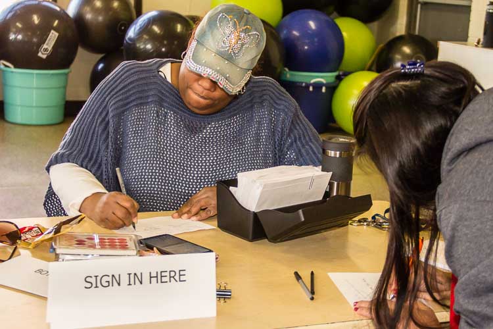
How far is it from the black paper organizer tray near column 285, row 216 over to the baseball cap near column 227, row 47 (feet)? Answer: 1.5 feet
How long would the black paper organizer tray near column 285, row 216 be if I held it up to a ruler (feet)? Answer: 1.0 feet
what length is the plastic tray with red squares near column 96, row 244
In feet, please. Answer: 0.5 feet
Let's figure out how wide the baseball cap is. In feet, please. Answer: 0.6 feet
